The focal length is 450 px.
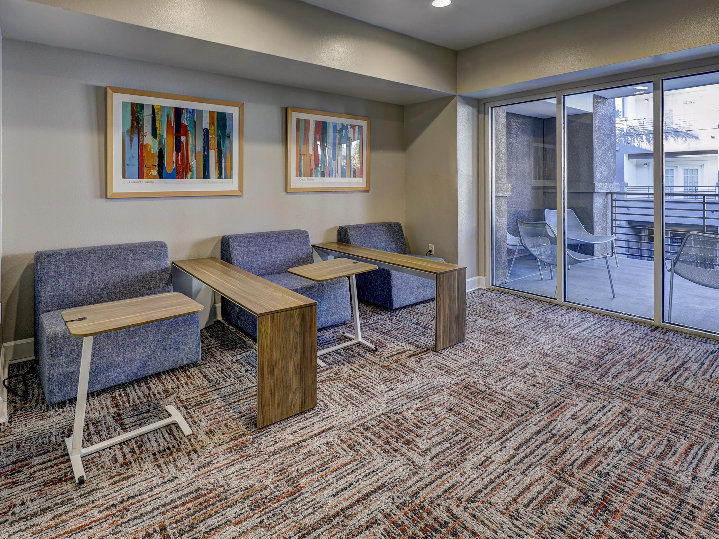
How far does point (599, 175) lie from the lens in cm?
329

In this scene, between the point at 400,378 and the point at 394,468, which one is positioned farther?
the point at 400,378

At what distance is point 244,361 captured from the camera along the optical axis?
254 cm

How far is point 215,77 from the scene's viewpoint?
3043 mm

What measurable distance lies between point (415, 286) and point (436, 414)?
5.71 feet

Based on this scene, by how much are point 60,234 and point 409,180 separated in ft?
9.29

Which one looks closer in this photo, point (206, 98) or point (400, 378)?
point (400, 378)

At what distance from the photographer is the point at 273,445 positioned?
68.7 inches

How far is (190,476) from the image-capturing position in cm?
156

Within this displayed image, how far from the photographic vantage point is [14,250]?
2445 mm

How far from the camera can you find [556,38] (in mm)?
3131

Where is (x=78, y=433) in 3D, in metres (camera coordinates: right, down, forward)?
(-1.00, 0.58, 1.60)

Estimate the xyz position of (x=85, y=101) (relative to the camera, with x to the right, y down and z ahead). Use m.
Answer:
(-1.58, -0.96, 2.58)

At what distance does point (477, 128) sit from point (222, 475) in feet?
11.4

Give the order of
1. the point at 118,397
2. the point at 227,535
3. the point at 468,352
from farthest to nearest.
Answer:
the point at 468,352 → the point at 118,397 → the point at 227,535

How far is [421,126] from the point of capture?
13.4 ft

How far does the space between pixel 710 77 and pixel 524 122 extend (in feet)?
4.10

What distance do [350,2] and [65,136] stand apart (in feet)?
6.03

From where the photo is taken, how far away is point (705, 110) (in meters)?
2.79

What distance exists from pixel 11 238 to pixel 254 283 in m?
1.36

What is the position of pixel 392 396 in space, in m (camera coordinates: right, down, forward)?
(0.16, 0.60, 2.14)

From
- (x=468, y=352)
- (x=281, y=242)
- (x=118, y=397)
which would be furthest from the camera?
(x=281, y=242)

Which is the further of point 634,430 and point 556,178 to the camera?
point 556,178
